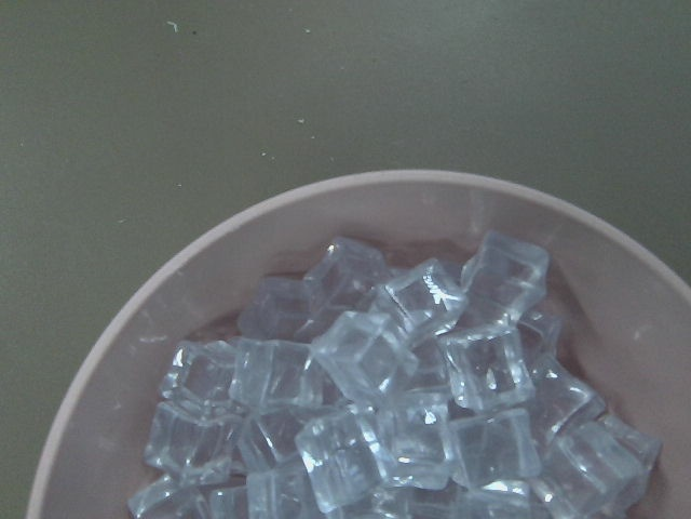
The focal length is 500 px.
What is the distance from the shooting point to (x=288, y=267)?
0.169m

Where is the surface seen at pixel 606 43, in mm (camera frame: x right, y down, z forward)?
(136, -114, 261)

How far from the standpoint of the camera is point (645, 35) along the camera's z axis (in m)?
0.262

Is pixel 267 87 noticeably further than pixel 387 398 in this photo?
Yes

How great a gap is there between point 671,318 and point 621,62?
16.9 cm

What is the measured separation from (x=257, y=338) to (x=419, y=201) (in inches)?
2.72

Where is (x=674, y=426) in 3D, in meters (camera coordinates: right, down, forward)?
(0.108, 0.054, 0.165)

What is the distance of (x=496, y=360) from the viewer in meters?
0.162

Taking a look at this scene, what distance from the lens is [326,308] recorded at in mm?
162

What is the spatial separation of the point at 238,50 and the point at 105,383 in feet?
0.618

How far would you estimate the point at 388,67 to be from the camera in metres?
0.258

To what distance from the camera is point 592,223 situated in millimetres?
142

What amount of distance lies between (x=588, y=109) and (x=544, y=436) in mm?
171

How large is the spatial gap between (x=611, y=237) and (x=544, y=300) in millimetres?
37

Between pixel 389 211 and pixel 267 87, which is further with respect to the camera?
pixel 267 87

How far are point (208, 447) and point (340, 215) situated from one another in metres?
0.085

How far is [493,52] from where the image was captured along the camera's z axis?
26.0 centimetres

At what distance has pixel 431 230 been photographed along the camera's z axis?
0.159 m

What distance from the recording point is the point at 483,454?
0.161m

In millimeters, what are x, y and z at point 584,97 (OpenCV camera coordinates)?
(121, -84, 255)

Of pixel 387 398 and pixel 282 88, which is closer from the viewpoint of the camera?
pixel 387 398
